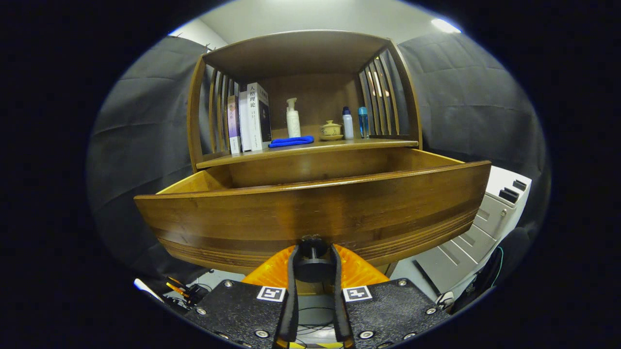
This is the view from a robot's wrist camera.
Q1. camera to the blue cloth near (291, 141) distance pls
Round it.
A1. 19 inches

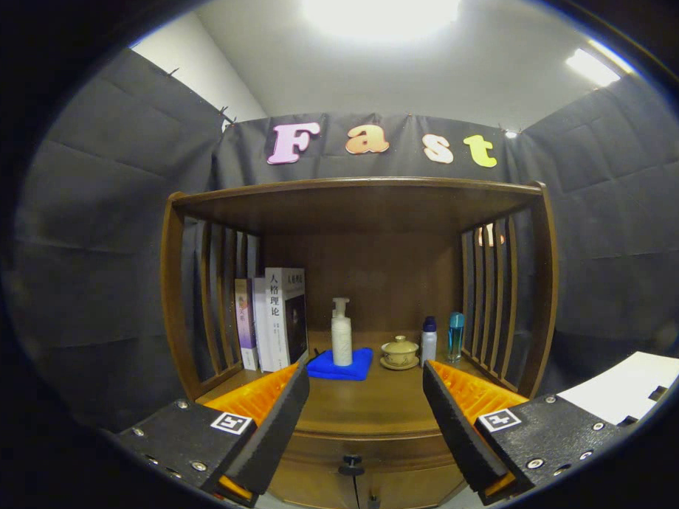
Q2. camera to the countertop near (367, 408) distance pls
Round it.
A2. 13 inches

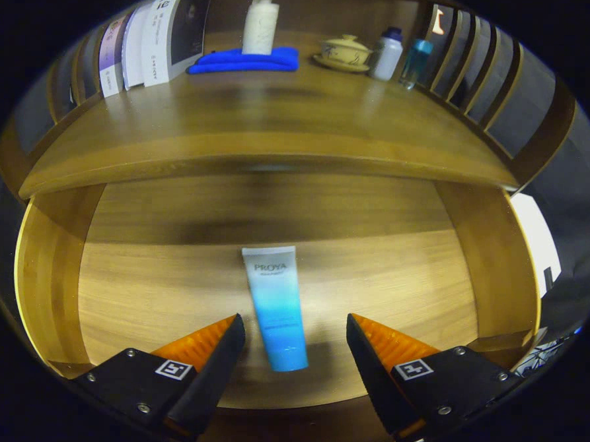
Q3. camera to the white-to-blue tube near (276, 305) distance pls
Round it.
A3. 6 inches

